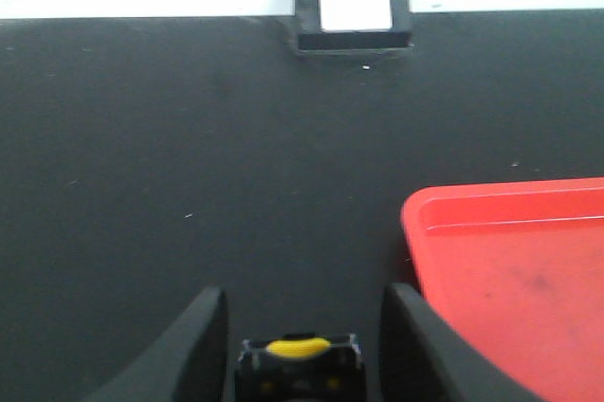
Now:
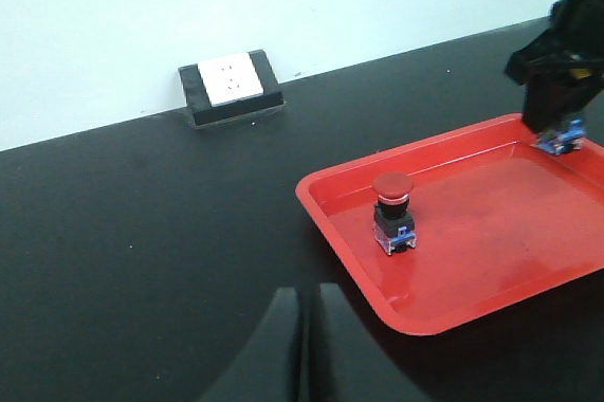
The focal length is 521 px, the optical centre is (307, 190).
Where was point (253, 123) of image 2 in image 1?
[366, 66]
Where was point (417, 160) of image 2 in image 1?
[571, 204]
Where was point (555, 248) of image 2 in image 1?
out of view
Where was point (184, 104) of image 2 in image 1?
[290, 11]
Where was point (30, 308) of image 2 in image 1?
[61, 268]
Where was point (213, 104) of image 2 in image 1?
[324, 28]
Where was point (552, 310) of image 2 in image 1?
out of view
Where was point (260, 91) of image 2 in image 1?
[387, 25]
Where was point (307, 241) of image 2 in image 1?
[401, 282]
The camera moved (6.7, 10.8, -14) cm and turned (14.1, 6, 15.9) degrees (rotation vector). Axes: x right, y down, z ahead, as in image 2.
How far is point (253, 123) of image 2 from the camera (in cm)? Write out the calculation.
In image 1: (366, 66)
Lens distortion: small
Without the rotation = (366, 66) rotated by (-14.1, -6, -15.9) degrees = (293, 192)
Parallax in y = 192 - 123 = 69 px
Pixels from centre = 192 - 190 = 2 px
Depth = (focal length * move down - pixels from centre * move ahead) / parallax = (521 * 10.8 - 2 * (-14)) / 69 = (5626.8 - (-28)) / 69 = 5654.8 / 69 = 82.0 cm
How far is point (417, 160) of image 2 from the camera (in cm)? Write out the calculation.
In image 1: (571, 204)
Lens distortion: small
Without the rotation = (571, 204) rotated by (-14.1, -6, -15.9) degrees = (522, 265)
Parallax in x = 522 - 417 = 105 px
Pixels from centre = 522 - 307 = 215 px
Depth = (focal length * move right - pixels from centre * move ahead) / parallax = (521 * 6.7 - 215 * (-14)) / 105 = (3490.7 - (-3010)) / 105 = 6500.7 / 105 = 61.9 cm
